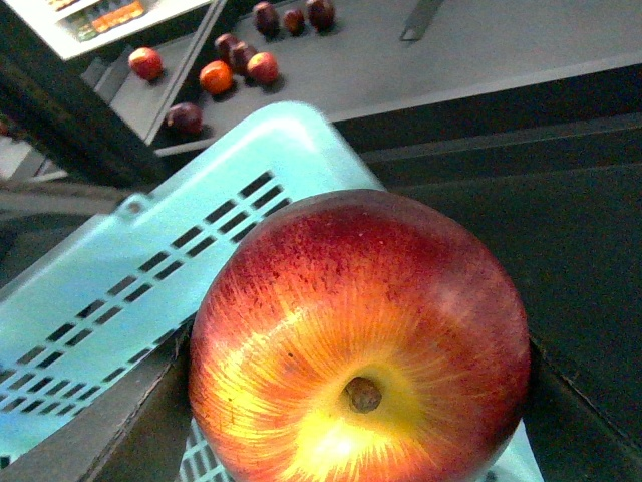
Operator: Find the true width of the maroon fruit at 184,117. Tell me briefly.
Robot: The maroon fruit at 184,117: about 0.090 m.
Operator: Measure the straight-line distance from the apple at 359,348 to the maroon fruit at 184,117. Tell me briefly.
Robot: Looks like 1.034 m.
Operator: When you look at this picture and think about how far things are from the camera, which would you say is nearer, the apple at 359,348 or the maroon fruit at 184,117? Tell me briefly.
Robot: That's the apple.
